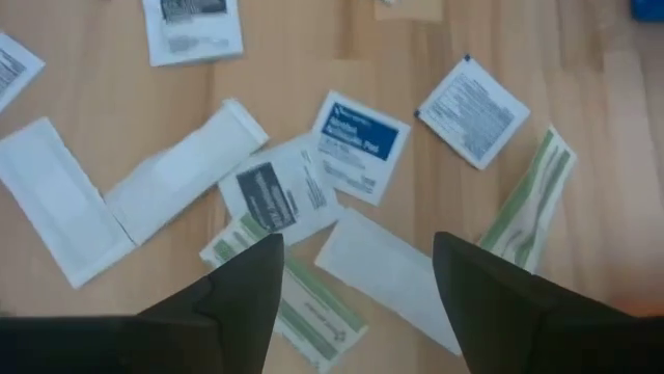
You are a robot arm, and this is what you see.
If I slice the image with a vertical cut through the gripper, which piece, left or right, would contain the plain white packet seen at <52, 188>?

left

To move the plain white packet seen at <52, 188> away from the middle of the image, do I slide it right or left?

left

